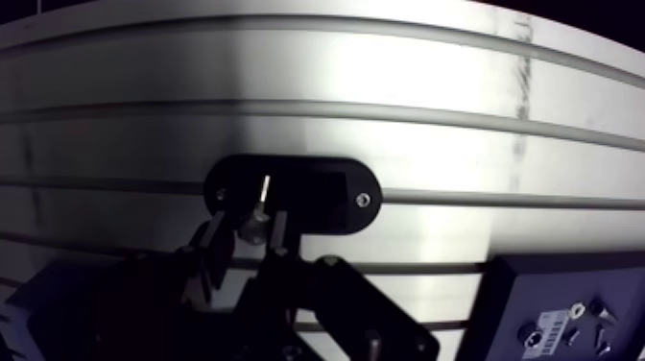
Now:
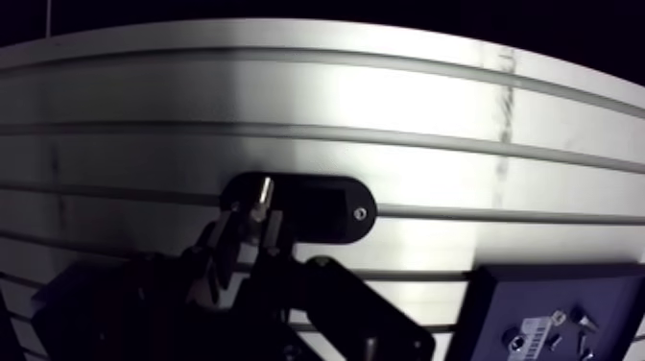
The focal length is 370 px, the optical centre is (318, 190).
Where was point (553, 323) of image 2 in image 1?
[571, 316]
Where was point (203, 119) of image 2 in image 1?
[183, 97]
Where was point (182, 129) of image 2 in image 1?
[161, 109]
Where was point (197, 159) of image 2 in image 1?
[178, 143]
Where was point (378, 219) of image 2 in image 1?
[383, 206]
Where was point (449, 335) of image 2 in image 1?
[461, 332]
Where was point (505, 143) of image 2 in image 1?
[522, 120]
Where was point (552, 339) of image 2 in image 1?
[569, 333]
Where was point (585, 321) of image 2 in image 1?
[604, 313]
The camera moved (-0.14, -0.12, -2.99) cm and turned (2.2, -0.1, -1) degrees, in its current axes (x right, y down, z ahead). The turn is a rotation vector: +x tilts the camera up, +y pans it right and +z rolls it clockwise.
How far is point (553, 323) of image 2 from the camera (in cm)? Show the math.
Same point in image 1: (571, 316)
Lens distortion: too large to triangulate
Estimated depth ≈ 27.0 cm
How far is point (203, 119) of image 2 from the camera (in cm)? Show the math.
Same point in image 1: (183, 97)
Lens distortion: too large to triangulate
Estimated depth ≈ 23.5 cm
